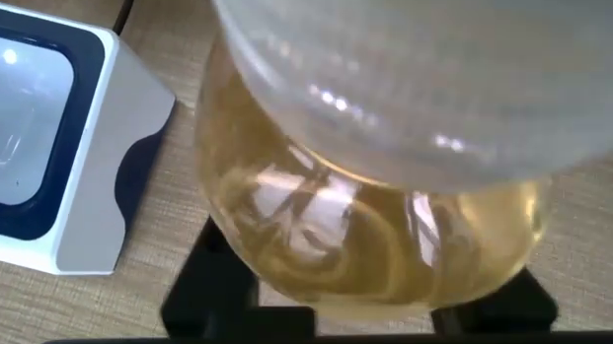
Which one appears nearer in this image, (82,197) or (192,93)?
(82,197)

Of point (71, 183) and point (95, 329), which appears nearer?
point (71, 183)

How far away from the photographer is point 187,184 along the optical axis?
0.637 feet

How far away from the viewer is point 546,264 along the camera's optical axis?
19.1 centimetres

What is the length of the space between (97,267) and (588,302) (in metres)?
0.27

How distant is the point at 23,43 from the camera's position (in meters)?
0.14

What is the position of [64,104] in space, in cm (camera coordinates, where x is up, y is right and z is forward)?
(2.8, -10.2, 13.5)

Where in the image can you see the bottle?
(363, 220)

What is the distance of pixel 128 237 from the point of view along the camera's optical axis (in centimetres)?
18.6

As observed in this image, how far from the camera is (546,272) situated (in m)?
0.19

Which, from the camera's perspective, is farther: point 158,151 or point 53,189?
point 158,151

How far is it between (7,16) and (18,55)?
0.02m

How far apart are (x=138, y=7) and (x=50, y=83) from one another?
0.11m

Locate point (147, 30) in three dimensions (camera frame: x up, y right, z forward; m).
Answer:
(0.095, -0.106, 0.214)

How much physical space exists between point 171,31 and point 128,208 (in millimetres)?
123

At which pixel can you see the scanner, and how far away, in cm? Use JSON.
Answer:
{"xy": [48, 171], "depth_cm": 12.9}

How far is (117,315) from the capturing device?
178 mm

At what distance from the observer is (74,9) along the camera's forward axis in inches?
8.50

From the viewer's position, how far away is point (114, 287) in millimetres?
181
